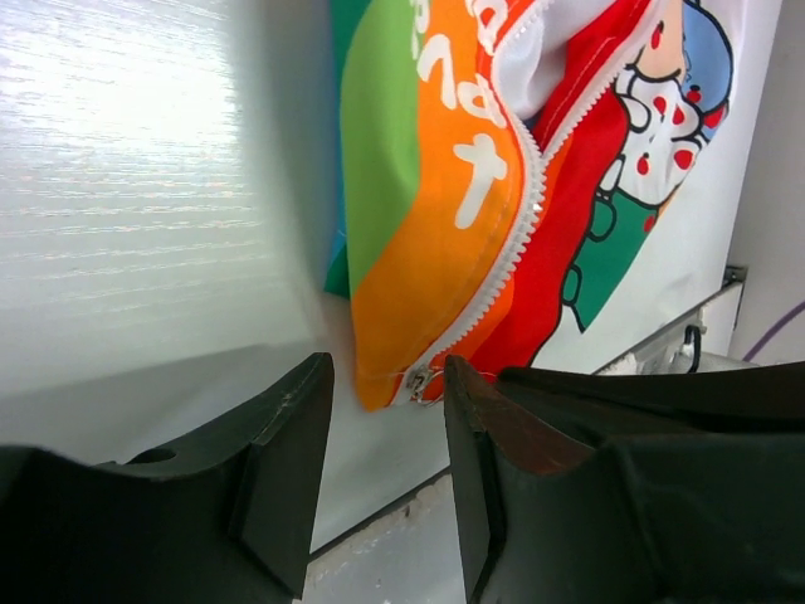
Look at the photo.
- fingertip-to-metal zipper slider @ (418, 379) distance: 0.056 m
